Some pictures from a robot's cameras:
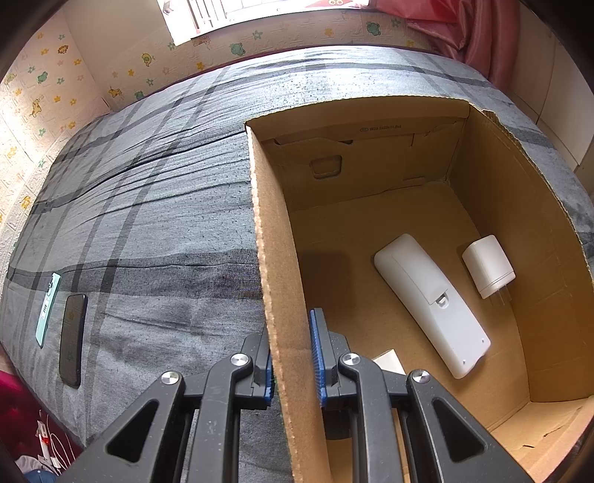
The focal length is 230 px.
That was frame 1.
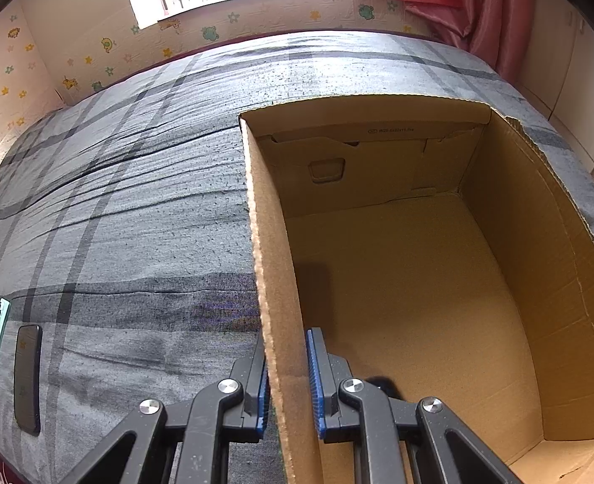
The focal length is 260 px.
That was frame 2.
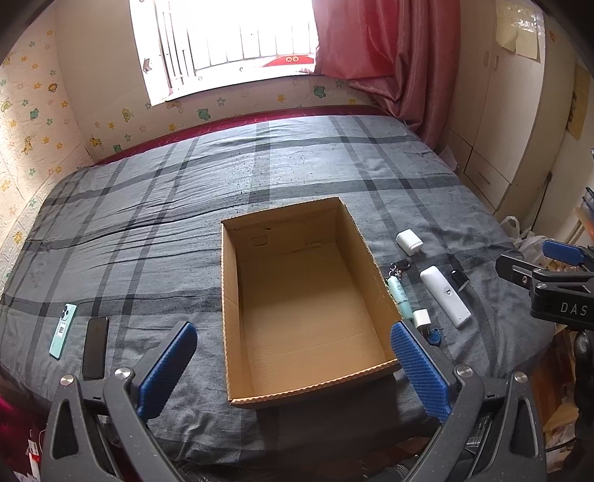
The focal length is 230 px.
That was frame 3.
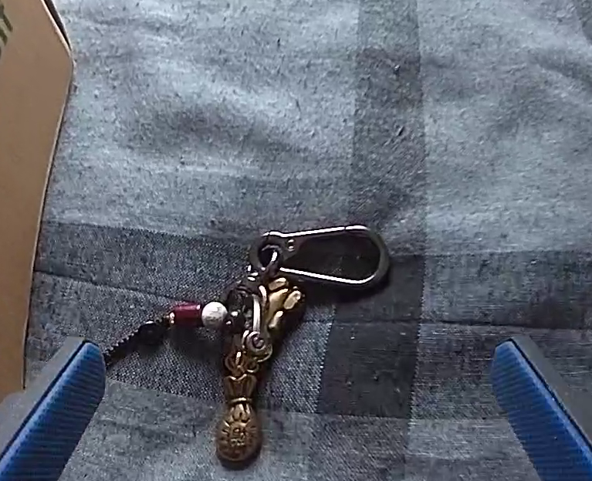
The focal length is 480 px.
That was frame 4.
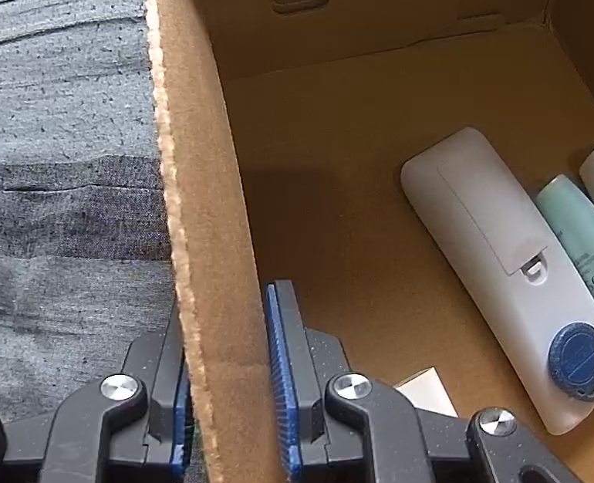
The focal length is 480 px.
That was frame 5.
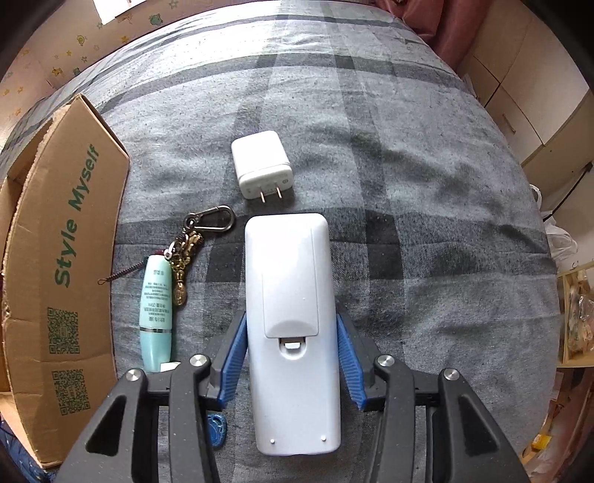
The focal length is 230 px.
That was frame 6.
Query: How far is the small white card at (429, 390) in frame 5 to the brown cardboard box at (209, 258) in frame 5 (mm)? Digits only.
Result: 110
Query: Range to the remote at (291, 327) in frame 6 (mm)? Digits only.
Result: 99
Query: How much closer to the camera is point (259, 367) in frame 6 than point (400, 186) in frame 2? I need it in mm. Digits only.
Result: 132
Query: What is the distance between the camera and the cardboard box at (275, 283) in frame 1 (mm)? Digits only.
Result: 96
